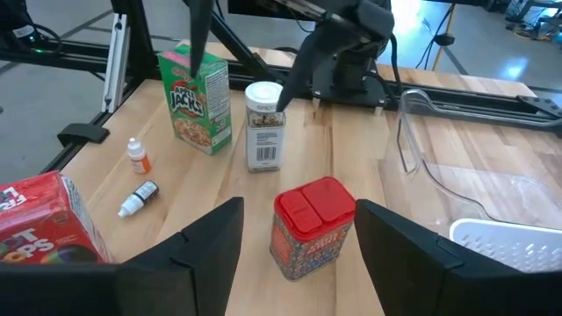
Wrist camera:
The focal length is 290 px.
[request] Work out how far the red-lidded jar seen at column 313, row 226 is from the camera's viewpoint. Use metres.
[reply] 0.222 metres
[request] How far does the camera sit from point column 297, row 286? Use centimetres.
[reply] 26.7 centimetres
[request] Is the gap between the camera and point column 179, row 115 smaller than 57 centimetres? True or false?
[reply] true
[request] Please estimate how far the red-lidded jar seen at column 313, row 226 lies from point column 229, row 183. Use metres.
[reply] 0.157 metres
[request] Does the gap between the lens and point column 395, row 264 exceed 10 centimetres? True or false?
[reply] false
